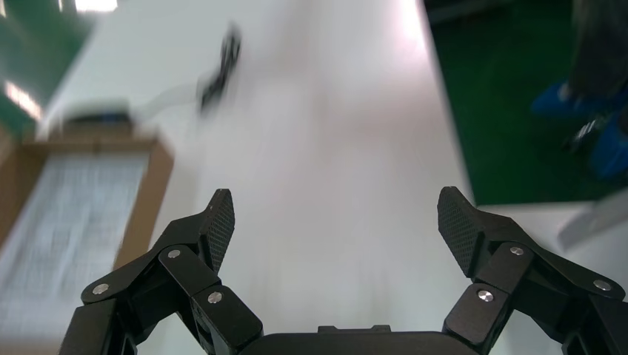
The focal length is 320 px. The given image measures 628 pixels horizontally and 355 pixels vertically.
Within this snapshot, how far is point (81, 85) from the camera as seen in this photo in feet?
1.439

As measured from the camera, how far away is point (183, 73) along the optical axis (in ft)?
1.444

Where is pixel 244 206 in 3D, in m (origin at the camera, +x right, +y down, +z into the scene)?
(-0.077, 0.028, 0.355)

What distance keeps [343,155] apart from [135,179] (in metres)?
0.244

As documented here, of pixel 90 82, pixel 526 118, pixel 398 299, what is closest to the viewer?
pixel 398 299

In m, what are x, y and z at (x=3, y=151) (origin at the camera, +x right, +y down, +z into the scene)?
(-0.348, -0.034, 0.358)

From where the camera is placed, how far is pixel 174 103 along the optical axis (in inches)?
16.44

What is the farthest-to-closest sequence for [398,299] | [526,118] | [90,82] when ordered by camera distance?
[526,118], [90,82], [398,299]

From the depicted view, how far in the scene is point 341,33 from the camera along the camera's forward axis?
1.541ft

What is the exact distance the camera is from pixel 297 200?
35.4 cm

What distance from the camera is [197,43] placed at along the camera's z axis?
467 mm

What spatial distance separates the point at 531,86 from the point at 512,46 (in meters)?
0.299

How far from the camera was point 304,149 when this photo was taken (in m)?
0.385

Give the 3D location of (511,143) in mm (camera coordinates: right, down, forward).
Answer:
(911, -178, 1484)

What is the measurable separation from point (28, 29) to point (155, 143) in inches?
72.50

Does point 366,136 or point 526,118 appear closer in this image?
point 366,136

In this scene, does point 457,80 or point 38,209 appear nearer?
point 38,209

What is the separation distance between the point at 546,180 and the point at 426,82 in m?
1.317

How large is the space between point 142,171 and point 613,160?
67.84 inches

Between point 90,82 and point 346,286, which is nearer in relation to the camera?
point 346,286

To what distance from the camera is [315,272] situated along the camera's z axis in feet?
1.050

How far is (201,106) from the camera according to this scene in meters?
0.415

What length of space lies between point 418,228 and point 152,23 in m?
0.486
